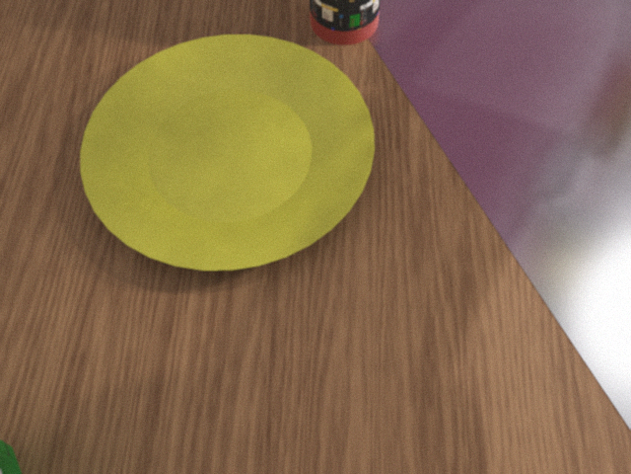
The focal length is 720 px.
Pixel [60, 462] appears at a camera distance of 42.6 cm.
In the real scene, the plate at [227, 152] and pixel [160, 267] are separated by 10.1 cm, point to point.
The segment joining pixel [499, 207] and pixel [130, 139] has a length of 27.3 cm.
